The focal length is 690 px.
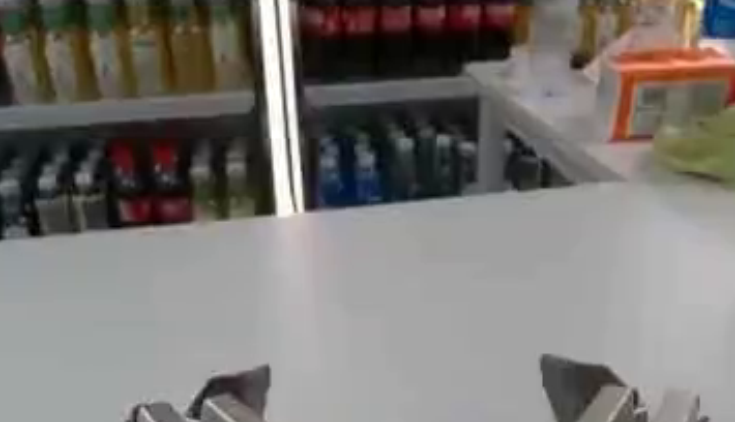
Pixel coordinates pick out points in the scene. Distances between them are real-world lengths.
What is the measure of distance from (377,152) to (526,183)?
33.0cm

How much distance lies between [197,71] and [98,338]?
930 millimetres

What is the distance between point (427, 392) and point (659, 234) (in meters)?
0.296

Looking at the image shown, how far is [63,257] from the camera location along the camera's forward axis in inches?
22.27

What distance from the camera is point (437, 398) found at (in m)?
0.393

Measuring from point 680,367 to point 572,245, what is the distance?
0.171 metres

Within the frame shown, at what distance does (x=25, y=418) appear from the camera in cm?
38.4

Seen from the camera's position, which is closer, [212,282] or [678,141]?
[212,282]

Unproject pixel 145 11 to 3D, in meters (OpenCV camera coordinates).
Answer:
(-0.399, -0.359, 1.262)

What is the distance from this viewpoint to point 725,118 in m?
0.688

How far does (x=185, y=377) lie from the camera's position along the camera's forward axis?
41.5 cm

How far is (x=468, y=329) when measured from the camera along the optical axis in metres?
0.456

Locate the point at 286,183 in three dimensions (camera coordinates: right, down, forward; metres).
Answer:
(-0.152, -0.052, 1.315)

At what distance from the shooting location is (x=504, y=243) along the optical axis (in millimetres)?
573

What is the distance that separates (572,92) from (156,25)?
0.753 meters

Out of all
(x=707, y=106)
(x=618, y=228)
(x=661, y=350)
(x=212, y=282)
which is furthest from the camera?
(x=707, y=106)

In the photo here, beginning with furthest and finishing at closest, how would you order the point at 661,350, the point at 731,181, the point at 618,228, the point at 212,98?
the point at 212,98 → the point at 731,181 → the point at 618,228 → the point at 661,350

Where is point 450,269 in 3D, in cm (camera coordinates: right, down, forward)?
(6.5, 4.6, 53.3)

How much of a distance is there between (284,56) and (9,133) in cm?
70.0

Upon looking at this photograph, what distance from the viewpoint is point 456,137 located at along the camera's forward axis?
147.1 centimetres

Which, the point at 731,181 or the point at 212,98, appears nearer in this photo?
the point at 731,181

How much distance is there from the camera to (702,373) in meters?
0.404

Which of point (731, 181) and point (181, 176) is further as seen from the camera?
point (181, 176)
